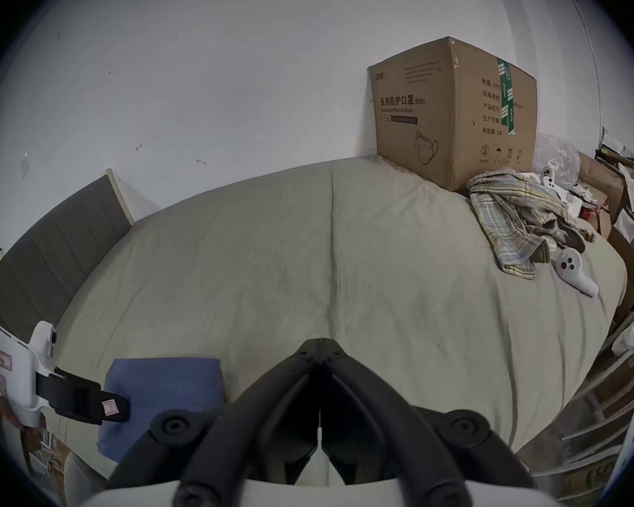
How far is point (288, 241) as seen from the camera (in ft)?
1.466

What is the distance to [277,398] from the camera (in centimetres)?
6.3

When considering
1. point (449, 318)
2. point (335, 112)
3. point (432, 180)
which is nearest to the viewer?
point (449, 318)

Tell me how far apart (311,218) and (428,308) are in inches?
13.67

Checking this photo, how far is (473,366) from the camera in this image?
177 mm

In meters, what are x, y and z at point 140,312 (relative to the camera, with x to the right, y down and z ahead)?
(-0.378, 0.125, 0.333)

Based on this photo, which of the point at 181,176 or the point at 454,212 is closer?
the point at 454,212

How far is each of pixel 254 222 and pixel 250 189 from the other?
34.9 cm

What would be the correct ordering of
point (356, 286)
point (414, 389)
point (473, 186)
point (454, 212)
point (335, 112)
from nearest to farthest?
point (414, 389)
point (356, 286)
point (454, 212)
point (473, 186)
point (335, 112)

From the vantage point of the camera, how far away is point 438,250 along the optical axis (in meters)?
0.348

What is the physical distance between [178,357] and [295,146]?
99.9 centimetres

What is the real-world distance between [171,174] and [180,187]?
9.2 cm

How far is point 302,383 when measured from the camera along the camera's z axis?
0.074m

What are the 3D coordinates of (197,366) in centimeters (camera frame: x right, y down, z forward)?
(-16.4, 15.4, 22.9)

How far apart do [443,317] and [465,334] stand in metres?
0.040

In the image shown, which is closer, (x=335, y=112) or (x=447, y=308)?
(x=447, y=308)

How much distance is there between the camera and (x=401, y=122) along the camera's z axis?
28.06 inches

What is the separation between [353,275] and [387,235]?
13.5cm

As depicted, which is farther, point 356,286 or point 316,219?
point 316,219

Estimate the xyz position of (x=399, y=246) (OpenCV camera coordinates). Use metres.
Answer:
(0.157, -0.014, 0.377)

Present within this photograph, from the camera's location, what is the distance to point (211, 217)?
2.142 ft

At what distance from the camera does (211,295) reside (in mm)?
348

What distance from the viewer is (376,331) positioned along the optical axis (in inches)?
9.75
